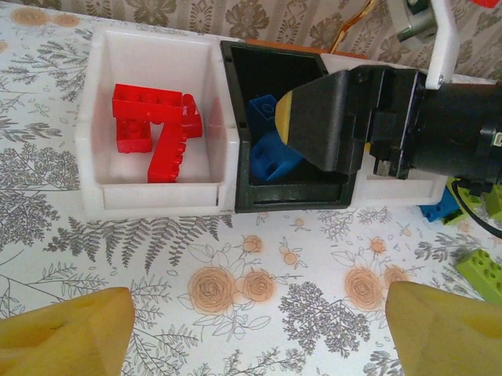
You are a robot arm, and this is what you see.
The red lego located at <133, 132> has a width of 0.031 m.
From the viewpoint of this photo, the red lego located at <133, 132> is 0.300 m away.
